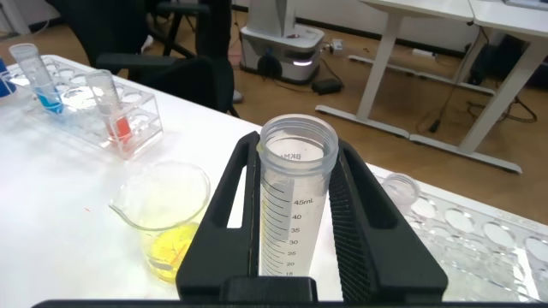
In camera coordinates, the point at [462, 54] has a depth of 269 centimeters.
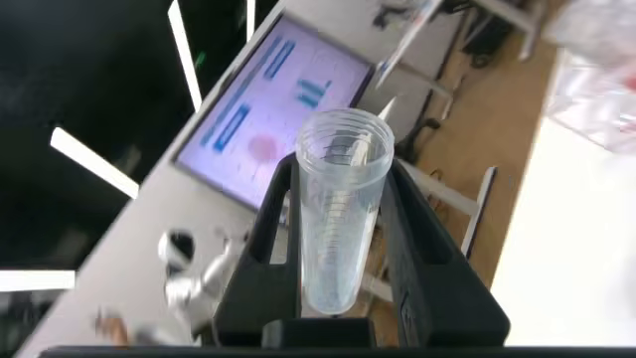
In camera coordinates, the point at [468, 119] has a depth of 247 centimeters.
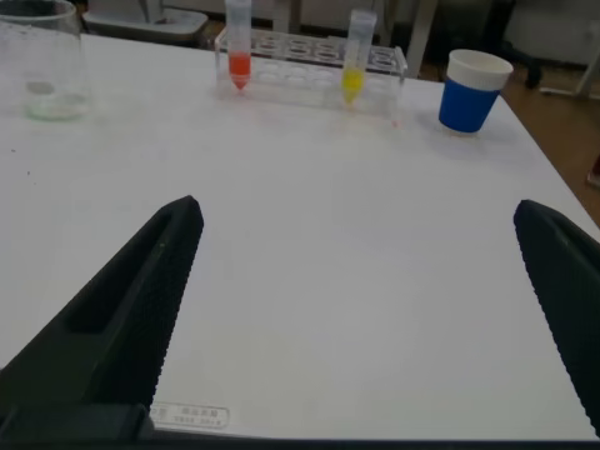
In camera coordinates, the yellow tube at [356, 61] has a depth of 50 centimeters.
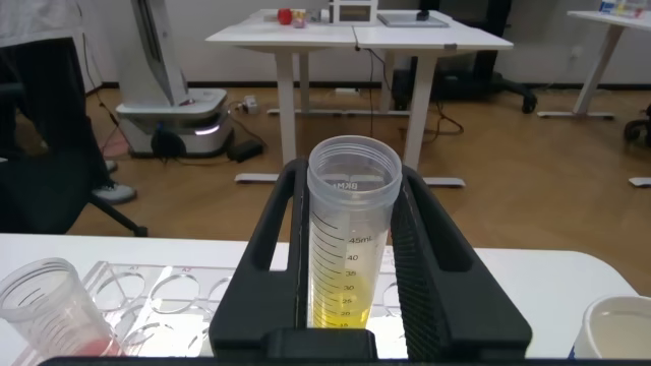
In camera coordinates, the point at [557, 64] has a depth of 290 centimeters.
